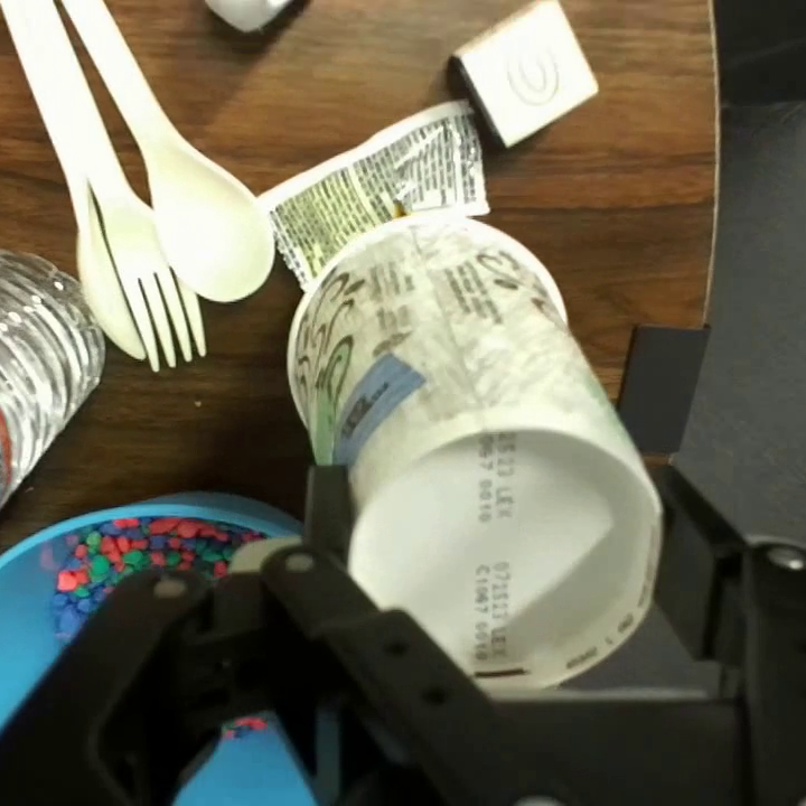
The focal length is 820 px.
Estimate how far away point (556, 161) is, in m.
0.284
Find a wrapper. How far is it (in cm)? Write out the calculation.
Position in the image: (384, 178)
Opposite edges: (275, 237), (481, 150)
Size in the image = sqrt((481 - 275)**2 + (237 - 150)**2) = 224 px
Actual size ~ 7.8 cm
Distance = focal length * actual size / size in the image = 820 * 7.8 / 224 = 28.6 cm
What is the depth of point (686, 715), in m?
0.093
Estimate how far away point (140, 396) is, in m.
0.319
